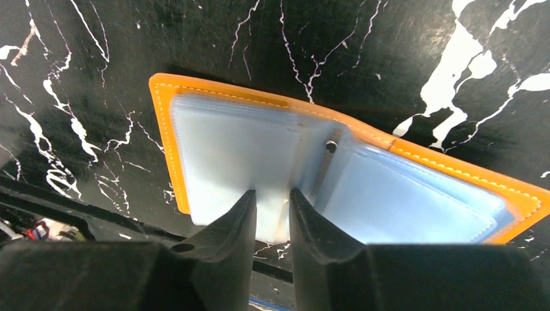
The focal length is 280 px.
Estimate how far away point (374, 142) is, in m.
0.11
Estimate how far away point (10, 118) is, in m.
0.17
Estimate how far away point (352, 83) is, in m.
0.10
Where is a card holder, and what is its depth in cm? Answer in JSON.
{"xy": [264, 149], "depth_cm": 12.4}
